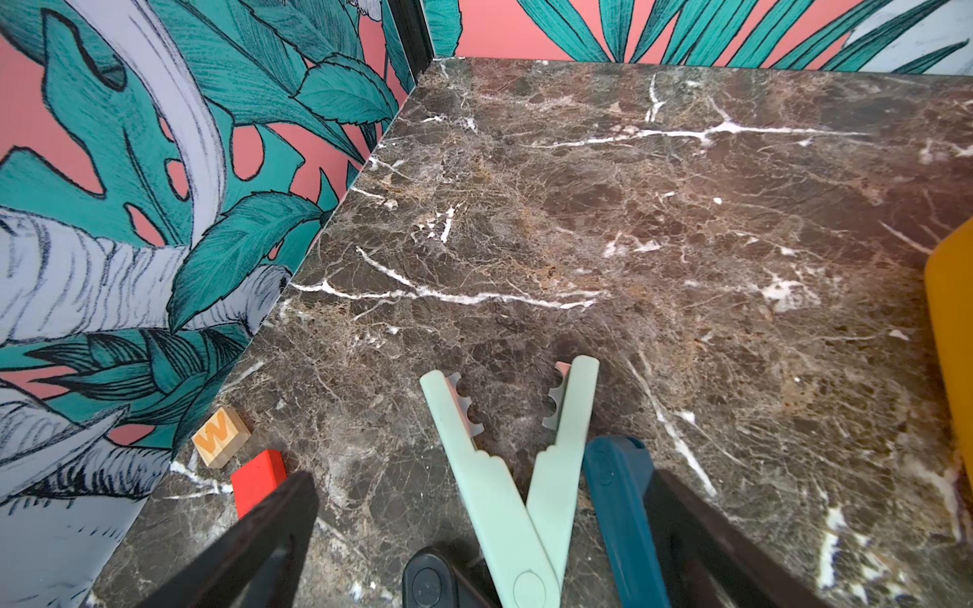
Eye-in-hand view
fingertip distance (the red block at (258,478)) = 21.9 centimetres.
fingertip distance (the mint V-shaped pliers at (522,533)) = 11.6 centimetres.
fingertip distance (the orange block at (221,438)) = 25.6 centimetres.
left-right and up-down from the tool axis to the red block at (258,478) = Left by 15.2 centimetres, down by 12.6 centimetres.
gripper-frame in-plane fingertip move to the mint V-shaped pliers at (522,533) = Right by 2.4 centimetres, down by 10.3 centimetres.
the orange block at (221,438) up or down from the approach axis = Down.
